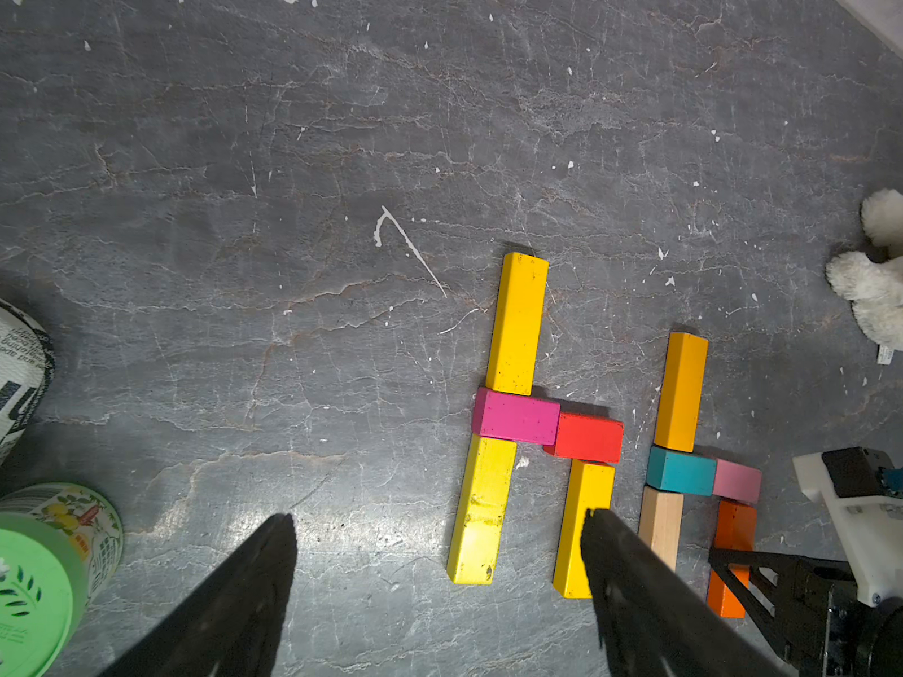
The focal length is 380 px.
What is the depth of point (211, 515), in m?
0.211
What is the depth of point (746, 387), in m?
0.360
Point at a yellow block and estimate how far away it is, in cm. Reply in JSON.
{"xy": [687, 348], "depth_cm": 31.6}
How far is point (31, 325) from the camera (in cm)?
17.2
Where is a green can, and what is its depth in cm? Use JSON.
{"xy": [3, 576], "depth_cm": 14.4}
